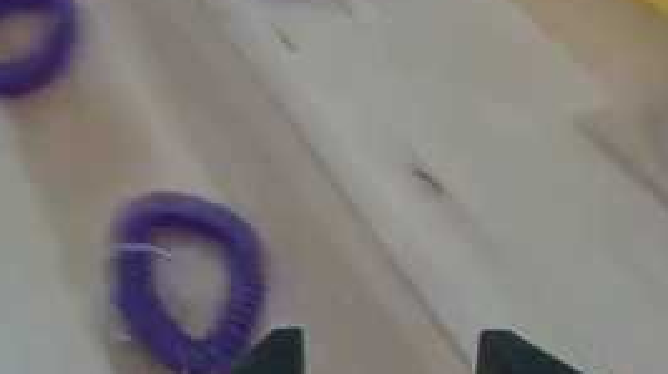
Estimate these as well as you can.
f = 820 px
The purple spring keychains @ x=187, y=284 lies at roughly 8.3 inches from the camera.
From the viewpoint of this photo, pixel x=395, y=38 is 10.8 inches away.
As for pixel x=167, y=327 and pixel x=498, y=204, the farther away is pixel x=498, y=204.
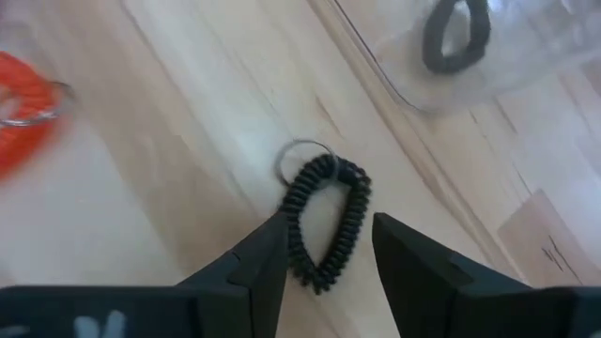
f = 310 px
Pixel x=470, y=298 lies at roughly 2.1 inches from the camera.
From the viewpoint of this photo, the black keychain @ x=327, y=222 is 5.0 inches away.
